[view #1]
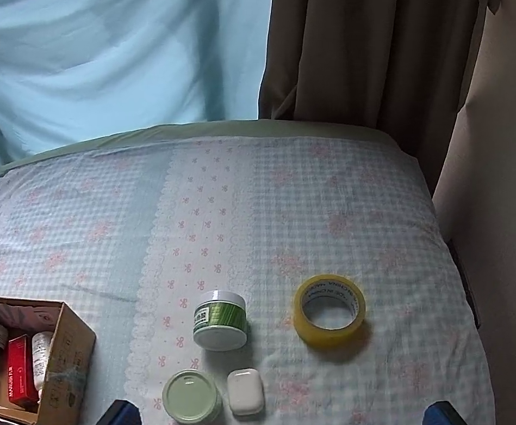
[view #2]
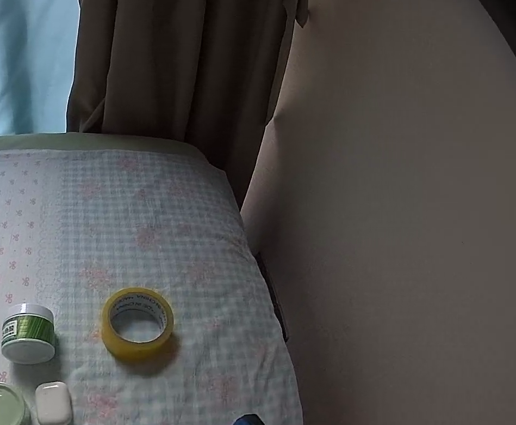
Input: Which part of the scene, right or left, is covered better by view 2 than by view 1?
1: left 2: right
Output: 2
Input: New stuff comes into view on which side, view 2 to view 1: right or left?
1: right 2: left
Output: 2
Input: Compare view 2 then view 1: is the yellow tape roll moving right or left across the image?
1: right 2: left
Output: 1
